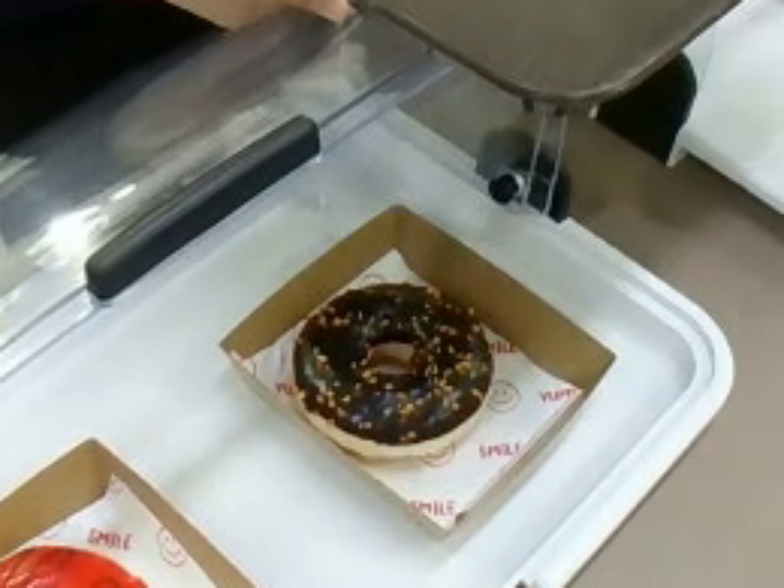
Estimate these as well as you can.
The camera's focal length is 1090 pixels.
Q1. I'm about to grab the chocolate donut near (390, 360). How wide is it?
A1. Roughly 9.1 cm

